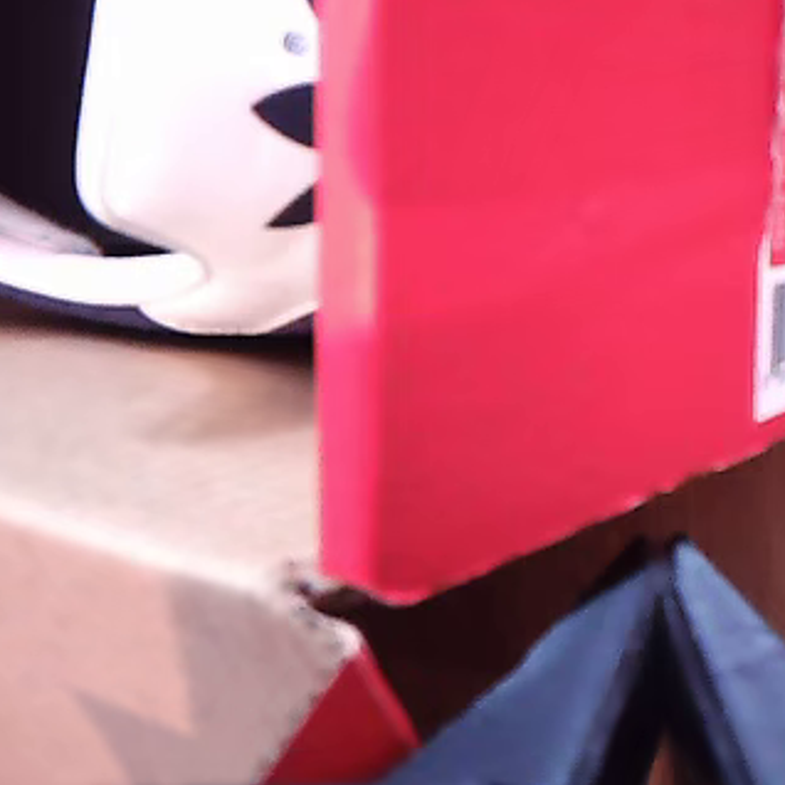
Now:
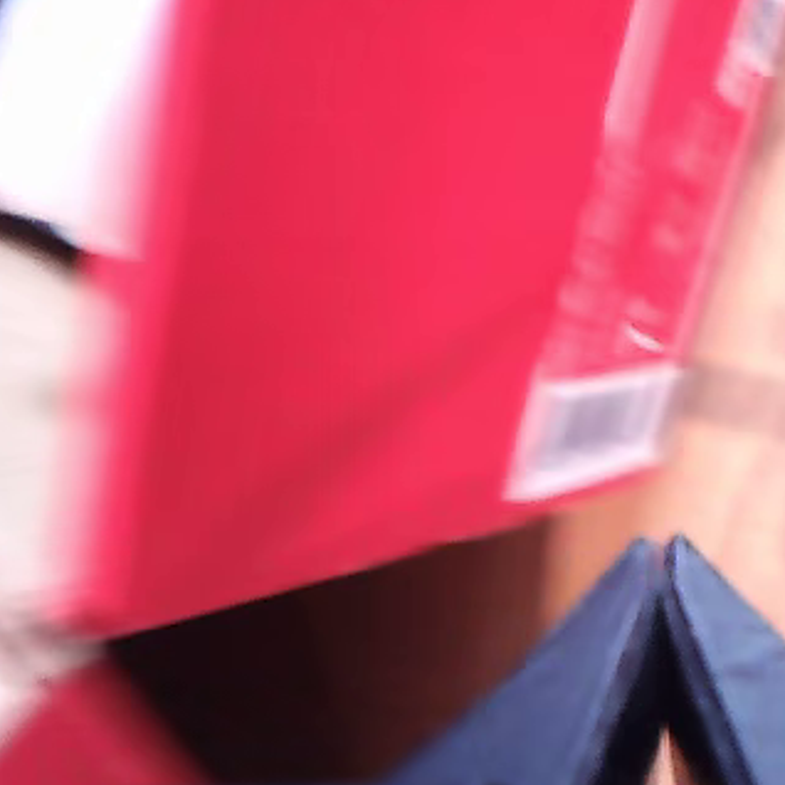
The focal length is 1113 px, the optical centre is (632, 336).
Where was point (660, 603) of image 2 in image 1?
on the gripper
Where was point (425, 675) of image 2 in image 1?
hidden
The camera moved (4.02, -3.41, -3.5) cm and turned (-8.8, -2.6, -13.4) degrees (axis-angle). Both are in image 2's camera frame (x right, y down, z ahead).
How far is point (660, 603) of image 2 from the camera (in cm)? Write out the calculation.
In image 1: it moves with the camera, so can't triangulate
Depth ≈ 11.3 cm
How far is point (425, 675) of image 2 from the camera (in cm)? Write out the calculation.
In image 1: hidden, so can't triangulate
Depth ≈ 25.9 cm
